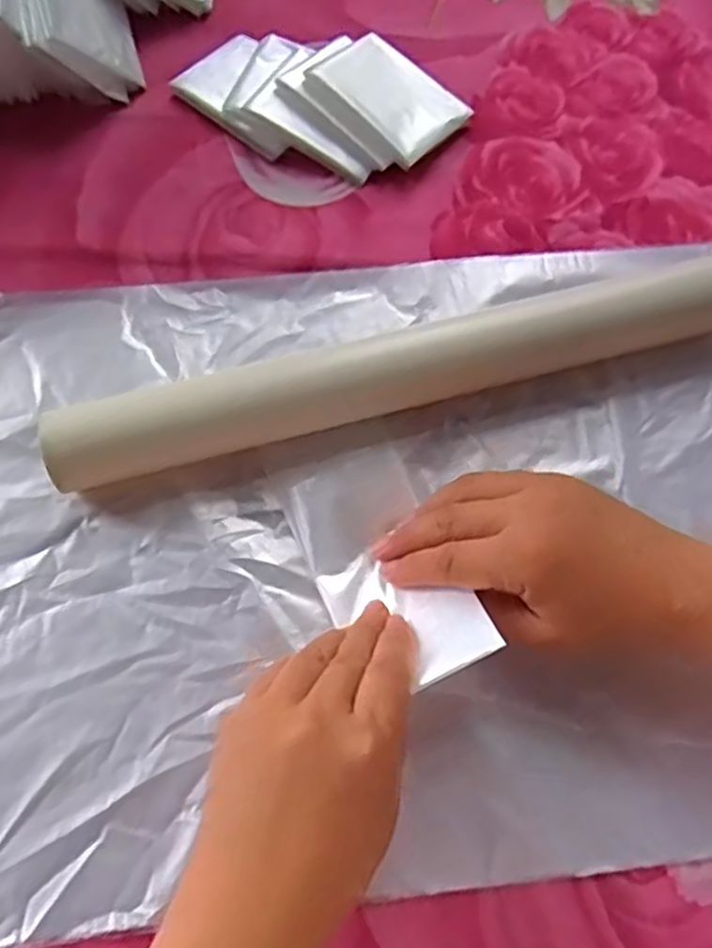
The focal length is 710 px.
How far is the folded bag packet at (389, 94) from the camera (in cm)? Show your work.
Edge pixels: (330, 58), (440, 144)
Real span ≈ 8.4 cm
Apparent span = √((440 - 330)² + (144 - 58)²) = 140 px
Depth = focal length · real span / apparent span = 710 · 8.4 / 140 = 42.6 cm
